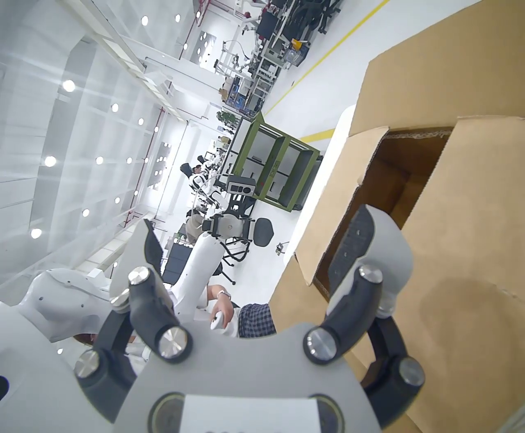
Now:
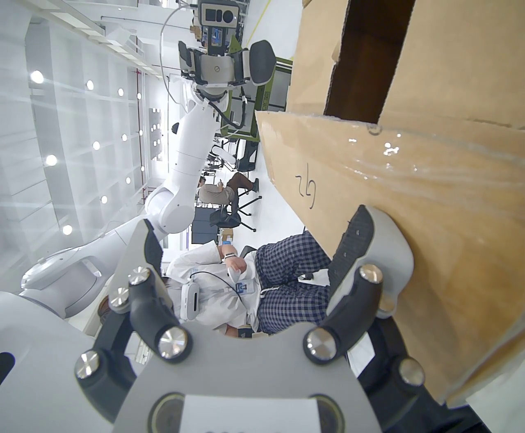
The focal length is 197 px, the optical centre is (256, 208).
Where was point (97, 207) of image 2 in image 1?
[76, 218]
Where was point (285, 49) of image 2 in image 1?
[297, 128]
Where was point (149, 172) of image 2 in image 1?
[141, 197]
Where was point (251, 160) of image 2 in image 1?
[246, 212]
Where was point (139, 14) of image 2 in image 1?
[179, 65]
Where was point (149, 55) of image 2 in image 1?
[176, 100]
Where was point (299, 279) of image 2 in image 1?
hidden
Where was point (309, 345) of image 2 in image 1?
on the gripper
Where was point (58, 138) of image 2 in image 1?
[65, 144]
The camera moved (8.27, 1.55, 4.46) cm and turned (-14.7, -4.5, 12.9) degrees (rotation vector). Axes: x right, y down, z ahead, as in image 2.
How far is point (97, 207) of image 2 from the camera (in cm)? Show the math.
In image 1: (76, 218)
Lens distortion: too large to triangulate
Depth ≈ 487.6 cm
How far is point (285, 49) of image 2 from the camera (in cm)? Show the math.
In image 1: (297, 128)
Lens distortion: too large to triangulate
Depth ≈ 226.0 cm
